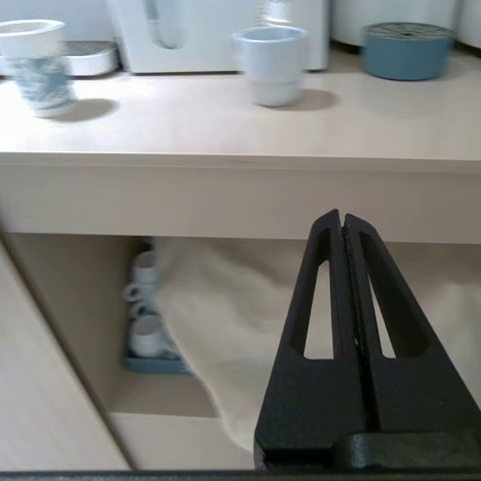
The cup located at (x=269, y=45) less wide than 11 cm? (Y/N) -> Y
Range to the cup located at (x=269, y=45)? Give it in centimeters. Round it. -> Roughly 46 cm from the viewpoint.
